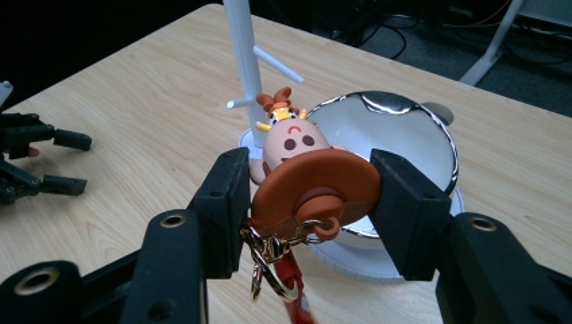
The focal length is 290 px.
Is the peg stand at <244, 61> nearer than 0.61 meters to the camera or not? yes
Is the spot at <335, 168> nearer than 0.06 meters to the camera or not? no
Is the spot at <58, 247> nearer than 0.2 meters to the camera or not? no
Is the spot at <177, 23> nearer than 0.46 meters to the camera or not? no
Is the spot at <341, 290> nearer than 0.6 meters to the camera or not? yes
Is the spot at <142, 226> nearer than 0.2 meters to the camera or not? no
